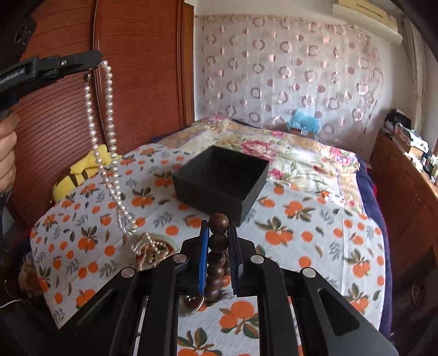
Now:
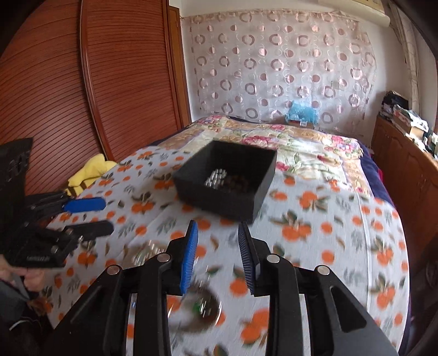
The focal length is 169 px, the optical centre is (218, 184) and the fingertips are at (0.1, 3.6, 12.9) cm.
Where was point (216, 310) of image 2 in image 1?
[199, 298]
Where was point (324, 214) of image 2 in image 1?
[307, 223]
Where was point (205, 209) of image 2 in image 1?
[199, 208]
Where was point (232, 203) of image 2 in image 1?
[222, 205]
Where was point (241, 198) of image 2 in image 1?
[231, 201]
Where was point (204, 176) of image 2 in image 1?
[200, 178]
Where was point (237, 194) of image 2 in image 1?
[228, 197]
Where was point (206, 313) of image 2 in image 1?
[191, 300]
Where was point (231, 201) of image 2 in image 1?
[222, 203]
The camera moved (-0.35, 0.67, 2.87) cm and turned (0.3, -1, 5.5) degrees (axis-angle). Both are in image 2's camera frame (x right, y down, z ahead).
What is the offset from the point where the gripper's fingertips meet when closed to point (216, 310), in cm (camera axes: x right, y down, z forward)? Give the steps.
In image 1: (199, 298)
Lens distortion: too large to triangulate
Depth by eye ≈ 14.1 cm
Right of the camera ≈ -0.2 cm
Down from the camera ≈ 13.2 cm
From the fingertips = (right, down, depth) - fingertips = (-0.2, 13.2, 14.1) - (0.1, 3.6, 12.9) = (-0.3, 9.6, 1.2) cm
Between the fingers? no
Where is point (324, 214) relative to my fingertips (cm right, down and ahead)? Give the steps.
In image 1: (307, 223)
Lens distortion: too large to triangulate
Depth by eye ≈ 22.4 cm
Right of the camera ≈ 16.7 cm
Down from the camera ≈ 4.6 cm
From the fingertips = (right, down, depth) - fingertips = (16.7, 4.6, 22.4) - (0.1, 3.6, 12.9) = (16.6, 1.0, 9.5) cm
Between the fingers? no
